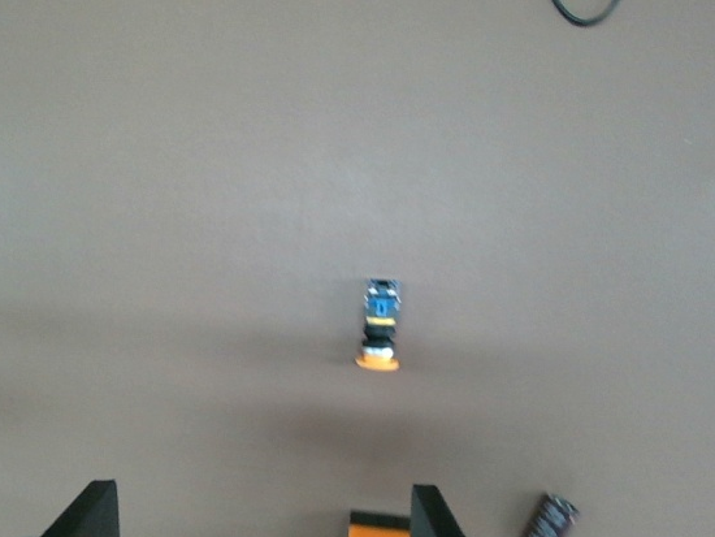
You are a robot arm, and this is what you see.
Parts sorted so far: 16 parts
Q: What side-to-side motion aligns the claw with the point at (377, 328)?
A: right by 8.0 cm
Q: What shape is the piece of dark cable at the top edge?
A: A curved U shape
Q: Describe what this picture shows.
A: A plain greyish surface holds a small blue, black and white part with an orange end, with a dark part and gripper fingers at the bottom edge and a bit of cable at the top.
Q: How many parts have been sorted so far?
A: So far, 16 parts have been sorted.
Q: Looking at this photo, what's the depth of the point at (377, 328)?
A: 44.3 cm
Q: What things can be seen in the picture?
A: Small multicoloured part, dark part, dark cable, gripper fingers, orange-and-black block
